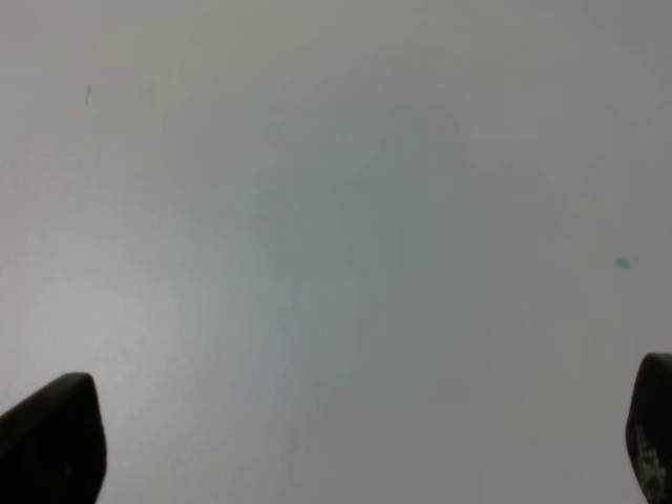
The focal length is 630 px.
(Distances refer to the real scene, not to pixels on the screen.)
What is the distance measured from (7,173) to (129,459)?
0.36 metres

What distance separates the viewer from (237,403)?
35.0 cm

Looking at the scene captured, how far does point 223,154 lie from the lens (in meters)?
0.42

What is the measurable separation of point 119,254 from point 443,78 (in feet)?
0.85

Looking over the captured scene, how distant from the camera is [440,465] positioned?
341 mm

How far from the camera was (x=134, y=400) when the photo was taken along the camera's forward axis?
10.7 cm

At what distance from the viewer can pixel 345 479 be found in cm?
33.5

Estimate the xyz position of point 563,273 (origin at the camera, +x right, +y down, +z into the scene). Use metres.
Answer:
(0.139, 0.011, 0.402)

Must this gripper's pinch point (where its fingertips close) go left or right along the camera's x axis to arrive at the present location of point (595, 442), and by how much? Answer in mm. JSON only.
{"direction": "right", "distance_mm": 39}

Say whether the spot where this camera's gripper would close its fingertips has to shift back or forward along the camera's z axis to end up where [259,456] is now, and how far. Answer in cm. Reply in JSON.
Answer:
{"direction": "forward", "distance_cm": 21.3}

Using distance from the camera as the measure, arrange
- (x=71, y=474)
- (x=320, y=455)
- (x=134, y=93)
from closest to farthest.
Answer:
(x=71, y=474) → (x=320, y=455) → (x=134, y=93)

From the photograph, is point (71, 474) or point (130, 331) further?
point (130, 331)

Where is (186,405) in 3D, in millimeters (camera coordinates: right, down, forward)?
(-84, 81, 348)

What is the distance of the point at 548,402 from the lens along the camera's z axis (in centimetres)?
36.2

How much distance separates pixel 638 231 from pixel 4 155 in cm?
41.5

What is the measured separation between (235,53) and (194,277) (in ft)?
0.59

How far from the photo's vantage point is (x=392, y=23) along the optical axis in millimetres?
489

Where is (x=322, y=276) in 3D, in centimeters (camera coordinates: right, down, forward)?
(-1.2, 1.3, 38.9)

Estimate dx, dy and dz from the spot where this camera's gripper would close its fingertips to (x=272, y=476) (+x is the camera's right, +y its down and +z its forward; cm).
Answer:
(-3.9, 8.4, 20.9)

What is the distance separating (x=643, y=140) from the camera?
0.46 m

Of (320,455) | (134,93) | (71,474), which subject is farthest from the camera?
(134,93)

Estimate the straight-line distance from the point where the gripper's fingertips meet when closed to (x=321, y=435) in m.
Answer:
0.23

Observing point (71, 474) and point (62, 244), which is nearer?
point (71, 474)

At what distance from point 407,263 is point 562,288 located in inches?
3.81

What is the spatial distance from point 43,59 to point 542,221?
36.0 centimetres

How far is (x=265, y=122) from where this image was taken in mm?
439

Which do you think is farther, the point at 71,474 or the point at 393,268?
the point at 393,268
